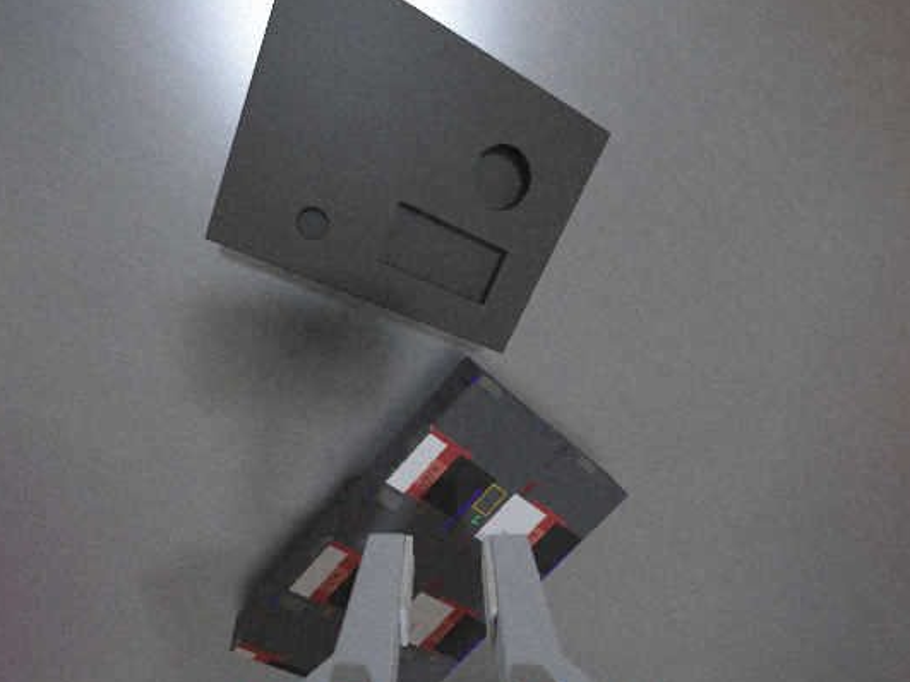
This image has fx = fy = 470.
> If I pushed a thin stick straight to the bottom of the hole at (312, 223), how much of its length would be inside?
Approximately 0.4 cm.
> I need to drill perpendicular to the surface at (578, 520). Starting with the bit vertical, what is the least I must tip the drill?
Approximately 0 deg.
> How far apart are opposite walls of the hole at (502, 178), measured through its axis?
Approximately 1.7 cm.
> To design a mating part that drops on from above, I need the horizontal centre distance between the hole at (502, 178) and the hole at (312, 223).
Approximately 5.2 cm.
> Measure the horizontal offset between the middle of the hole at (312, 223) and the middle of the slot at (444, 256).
Approximately 3.6 cm.
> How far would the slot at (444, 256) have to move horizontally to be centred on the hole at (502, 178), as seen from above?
Approximately 2.6 cm.
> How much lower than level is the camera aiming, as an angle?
Approximately 67 deg.
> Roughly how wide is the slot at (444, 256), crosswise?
Approximately 1.7 cm.
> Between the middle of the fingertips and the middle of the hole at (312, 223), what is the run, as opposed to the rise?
Approximately 7.5 cm.
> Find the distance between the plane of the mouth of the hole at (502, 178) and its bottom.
Approximately 0.7 cm.
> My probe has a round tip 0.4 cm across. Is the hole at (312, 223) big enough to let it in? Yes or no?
Yes.
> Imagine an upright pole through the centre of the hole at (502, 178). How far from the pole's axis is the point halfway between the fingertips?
Approximately 8.6 cm.
